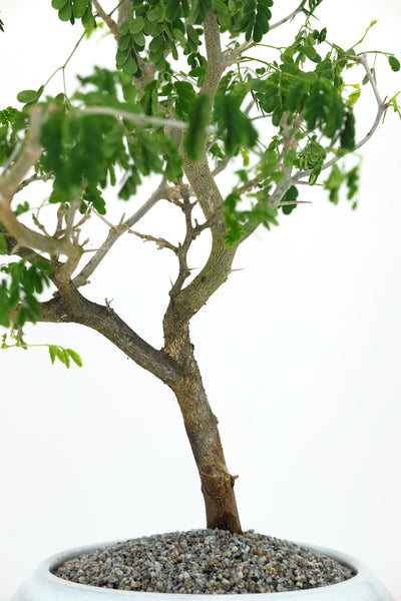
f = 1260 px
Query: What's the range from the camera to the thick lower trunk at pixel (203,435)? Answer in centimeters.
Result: 91.6 cm.
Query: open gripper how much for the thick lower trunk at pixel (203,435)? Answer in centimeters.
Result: 2.1 cm.
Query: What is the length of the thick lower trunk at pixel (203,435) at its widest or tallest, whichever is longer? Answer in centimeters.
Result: 15.5 cm.
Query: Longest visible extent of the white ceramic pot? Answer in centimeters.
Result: 23.2 cm.
